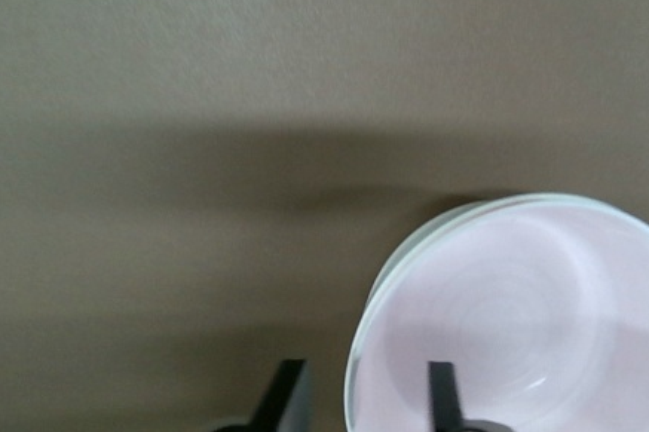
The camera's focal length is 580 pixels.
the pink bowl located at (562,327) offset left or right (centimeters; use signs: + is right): 7.2
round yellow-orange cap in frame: no
